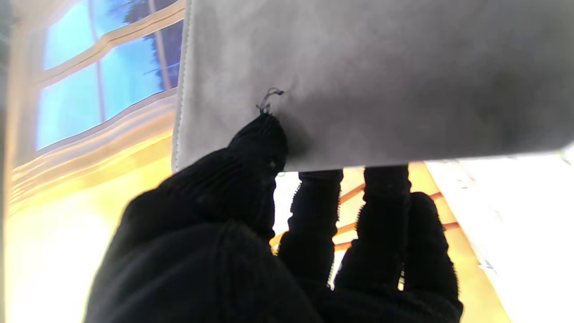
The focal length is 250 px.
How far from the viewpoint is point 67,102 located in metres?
0.668

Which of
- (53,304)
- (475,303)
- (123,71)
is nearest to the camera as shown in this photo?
(475,303)

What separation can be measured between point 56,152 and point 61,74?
0.838ft

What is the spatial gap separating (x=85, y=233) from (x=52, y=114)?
37.3 cm

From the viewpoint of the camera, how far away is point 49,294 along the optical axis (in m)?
0.518

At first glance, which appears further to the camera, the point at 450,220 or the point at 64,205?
the point at 64,205

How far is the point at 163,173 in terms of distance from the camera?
1.794 ft

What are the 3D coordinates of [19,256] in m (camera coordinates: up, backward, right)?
(-0.215, -0.554, -0.616)

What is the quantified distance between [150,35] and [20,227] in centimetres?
57.3

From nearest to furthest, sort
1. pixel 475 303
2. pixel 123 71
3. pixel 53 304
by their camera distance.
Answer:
pixel 475 303, pixel 53 304, pixel 123 71

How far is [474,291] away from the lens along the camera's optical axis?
1.399 ft

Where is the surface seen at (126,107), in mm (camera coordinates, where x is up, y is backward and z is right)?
(142, -617, -404)

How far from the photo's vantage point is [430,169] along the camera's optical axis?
484 millimetres

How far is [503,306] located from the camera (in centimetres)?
41.5

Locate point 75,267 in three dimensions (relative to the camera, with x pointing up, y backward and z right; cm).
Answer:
(-22.4, -52.2, -45.5)

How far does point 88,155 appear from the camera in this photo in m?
0.600

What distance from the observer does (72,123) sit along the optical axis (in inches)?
25.24

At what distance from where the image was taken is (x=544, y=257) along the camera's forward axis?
0.904 feet

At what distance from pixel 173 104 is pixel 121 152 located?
170 mm

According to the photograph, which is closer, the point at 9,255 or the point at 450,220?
the point at 450,220

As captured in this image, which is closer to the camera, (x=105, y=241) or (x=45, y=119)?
(x=105, y=241)

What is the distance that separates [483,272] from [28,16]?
1485 millimetres

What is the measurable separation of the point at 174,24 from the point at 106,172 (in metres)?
0.426
